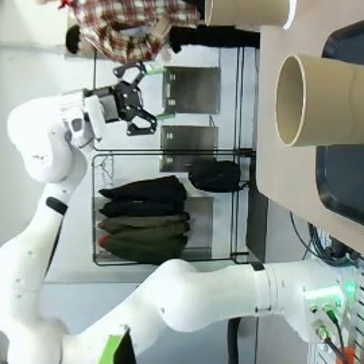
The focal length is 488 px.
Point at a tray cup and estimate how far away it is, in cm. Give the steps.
Location: (363, 101)
Endpoints: (362, 65), (362, 145)
Span in the image = 145 − 65 = 80 px
Actual span ≈ 7.5 cm
Distance from the camera = focal length × actual span ÷ span in the image = 488 × 7.5 ÷ 80 = 45.8 cm
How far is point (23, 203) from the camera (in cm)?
412.4
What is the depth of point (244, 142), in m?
4.270
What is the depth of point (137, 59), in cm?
225.0
